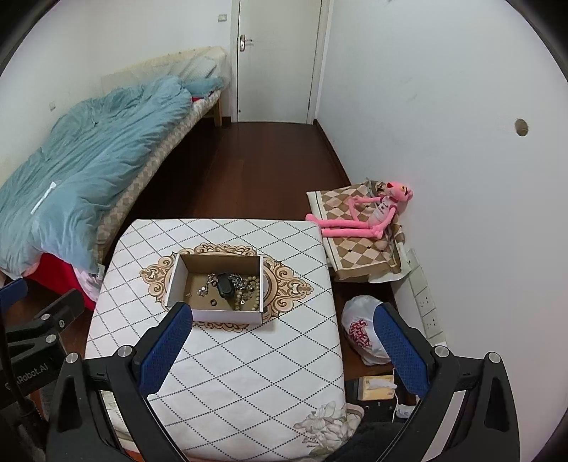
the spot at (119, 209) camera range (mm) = 614
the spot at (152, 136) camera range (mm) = 770
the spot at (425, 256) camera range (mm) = 666
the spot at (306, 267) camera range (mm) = 505
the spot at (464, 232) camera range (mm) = 475
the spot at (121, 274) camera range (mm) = 441
